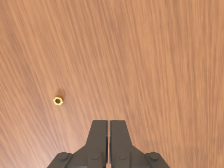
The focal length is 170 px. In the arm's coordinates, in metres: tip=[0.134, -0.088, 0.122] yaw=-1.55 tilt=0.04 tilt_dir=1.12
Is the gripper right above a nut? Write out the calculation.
Nut: pixel (57, 102)
Spot straight below the gripper: (112, 72)
Gap right in the image ~ -0.082 m
Gap up in the image ~ -0.047 m
Image right, in the arm's axes = (cos(yaw), sin(yaw)) = (cos(-1.55), sin(-1.55)) = (0.021, -1.000)
Image up, in the arm's axes = (-sin(yaw), cos(yaw)) = (1.000, 0.021)
Move = gap right * image right + gap up * image up = -0.082 * (0.021, -1.000) + (-0.047) * (1.000, 0.021) = (-0.049, 0.081) m
New position = tip + move = (0.134, -0.088) + (-0.049, 0.081) = (0.085, -0.007) m
Length of the move = sqrt((-0.049)**2 + 0.081**2) = 0.095 m
Lined up (within 0.02 m)? 0.095 >= 0.02, so no
